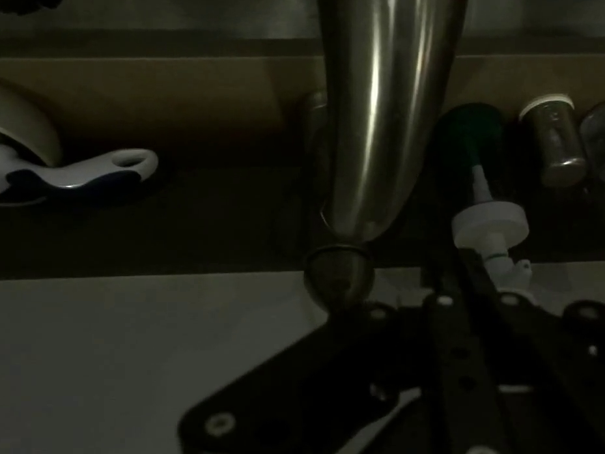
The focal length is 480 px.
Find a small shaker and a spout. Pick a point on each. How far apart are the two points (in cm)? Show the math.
Small shaker: pixel (545, 116), depth ≈ 39.8 cm
Spout: pixel (389, 38), depth ≈ 14.5 cm
Offset in the image plane ≈ 14.7 cm
Depth offset = 39.8 - 14.5 = 25.3 cm
Total distance = sqrt(offset in the image plane^2 + depth offset^2) = sqrt(14.7^2 + 25.3^2) = 29.3 cm
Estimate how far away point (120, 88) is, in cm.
36.8
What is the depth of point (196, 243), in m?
0.438
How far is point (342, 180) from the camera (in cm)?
18.1
